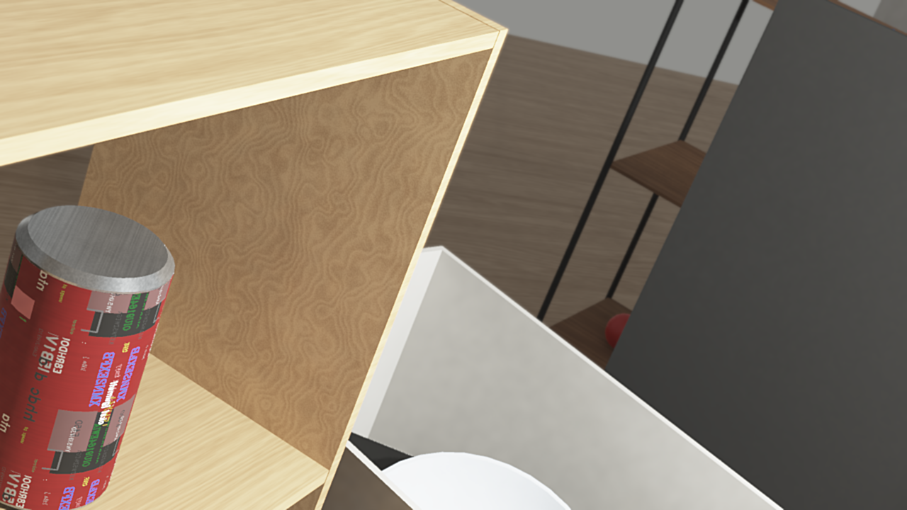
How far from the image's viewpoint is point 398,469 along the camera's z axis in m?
0.93

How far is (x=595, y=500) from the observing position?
1001 millimetres

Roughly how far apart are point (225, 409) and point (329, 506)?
11.5 centimetres

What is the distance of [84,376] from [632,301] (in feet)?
11.82

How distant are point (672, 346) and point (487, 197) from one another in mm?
3377

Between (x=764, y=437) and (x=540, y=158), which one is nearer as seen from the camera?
(x=764, y=437)

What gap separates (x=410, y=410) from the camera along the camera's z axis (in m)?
1.11

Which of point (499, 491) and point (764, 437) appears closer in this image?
point (499, 491)

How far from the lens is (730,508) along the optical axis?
928 mm

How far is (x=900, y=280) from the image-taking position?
0.98m

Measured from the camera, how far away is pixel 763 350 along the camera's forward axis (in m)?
1.04

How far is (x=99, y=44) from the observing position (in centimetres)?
43.4

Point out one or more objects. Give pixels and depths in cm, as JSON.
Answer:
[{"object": "can", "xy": [74, 350], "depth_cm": 56.6}]

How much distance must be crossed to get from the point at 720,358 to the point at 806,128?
7.36 inches

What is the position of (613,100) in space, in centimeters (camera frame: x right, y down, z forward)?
(67.4, -65.3, 589.5)

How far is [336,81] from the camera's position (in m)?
0.50

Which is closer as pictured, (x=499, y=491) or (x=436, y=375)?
(x=499, y=491)

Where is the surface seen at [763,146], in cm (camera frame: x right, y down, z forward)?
(22.1, -7.7, 99.6)
